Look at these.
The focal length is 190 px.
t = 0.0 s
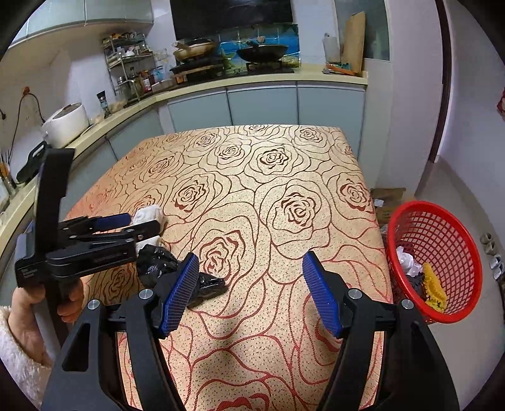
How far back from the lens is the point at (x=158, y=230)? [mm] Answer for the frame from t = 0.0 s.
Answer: It's roughly 205 mm from the lens.
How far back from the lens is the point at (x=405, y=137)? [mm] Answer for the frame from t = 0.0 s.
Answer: Maybe 643 mm.
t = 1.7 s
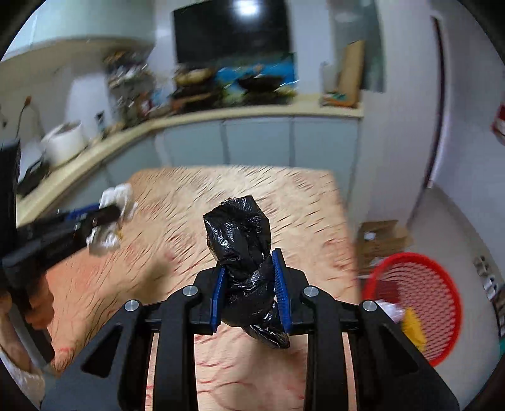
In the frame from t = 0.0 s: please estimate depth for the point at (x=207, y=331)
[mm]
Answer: 153 mm.
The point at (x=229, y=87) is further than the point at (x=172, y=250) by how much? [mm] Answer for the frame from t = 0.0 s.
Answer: 636 mm behind.
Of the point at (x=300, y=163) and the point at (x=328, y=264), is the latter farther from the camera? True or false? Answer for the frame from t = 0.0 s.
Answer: False
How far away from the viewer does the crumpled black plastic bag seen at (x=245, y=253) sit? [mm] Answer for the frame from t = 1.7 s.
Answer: Somewhere near 105 mm.
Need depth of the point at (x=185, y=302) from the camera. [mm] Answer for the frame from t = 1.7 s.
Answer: Roughly 68 mm from the viewpoint.
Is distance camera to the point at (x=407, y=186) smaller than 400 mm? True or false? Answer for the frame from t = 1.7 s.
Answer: False
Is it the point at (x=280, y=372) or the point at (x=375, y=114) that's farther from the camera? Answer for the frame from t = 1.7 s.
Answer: The point at (x=375, y=114) lies farther out.
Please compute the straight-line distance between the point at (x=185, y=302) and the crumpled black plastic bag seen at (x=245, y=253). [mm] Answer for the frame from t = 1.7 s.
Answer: 45 mm
